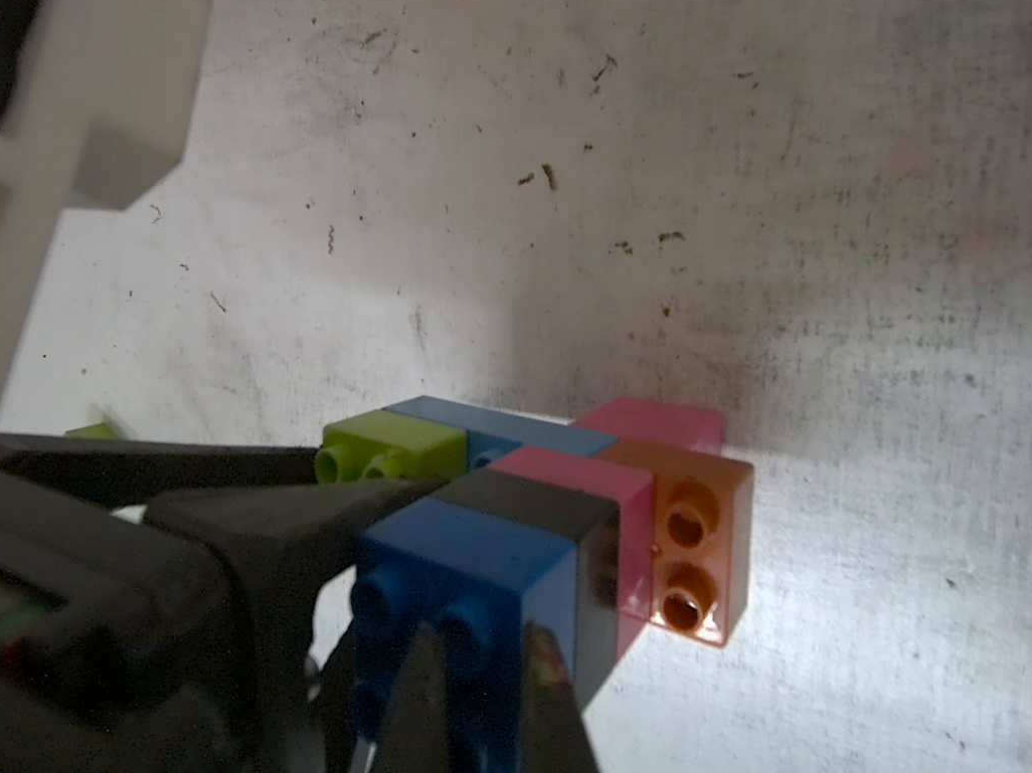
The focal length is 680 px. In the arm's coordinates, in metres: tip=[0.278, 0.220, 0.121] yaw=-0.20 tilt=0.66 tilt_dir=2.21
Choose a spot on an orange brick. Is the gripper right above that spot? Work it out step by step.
Orange brick: at (695, 541)
Spot straight below the gripper: (491, 677)
Gap right in the picture ~ 0.014 m
Gap up in the picture ~ 0.001 m
Picture right, in the arm's axes = (cos(yaw), sin(yaw)) = (cos(-0.20), sin(-0.20)) = (0.980, -0.199)
Picture up, in the arm's axes = (-sin(yaw), cos(yaw)) = (0.199, 0.980)
Move = gap right * picture right + gap up * picture up = 0.014 * (0.980, -0.199) + 0.001 * (0.199, 0.980) = (0.014, -0.002) m
New position = tip + move = (0.278, 0.220) + (0.014, -0.002) = (0.292, 0.218) m
Distance to move = sqrt(0.014**2 + (-0.002)**2) = 0.014 m
Lined up (within 0.02 m)? 0.014 < 0.02, so yes
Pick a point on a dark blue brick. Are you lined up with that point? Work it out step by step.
Dark blue brick: at (447, 562)
Spot straight below the gripper: (491, 677)
Gap right in the picture ~ -0.007 m
Gap up in the picture ~ 0.015 m
Picture right, in the arm's axes = (cos(yaw), sin(yaw)) = (cos(-0.20), sin(-0.20)) = (0.980, -0.199)
Picture up, in the arm's axes = (-sin(yaw), cos(yaw)) = (0.199, 0.980)
Move = gap right * picture right + gap up * picture up = -0.007 * (0.980, -0.199) + 0.015 * (0.199, 0.980) = (-0.004, 0.016) m
New position = tip + move = (0.278, 0.220) + (-0.004, 0.016) = (0.274, 0.236) m
Distance to move = sqrt((-0.004)**2 + 0.016**2) = 0.016 m
Lined up (within 0.02 m)? 0.016 < 0.02, so yes
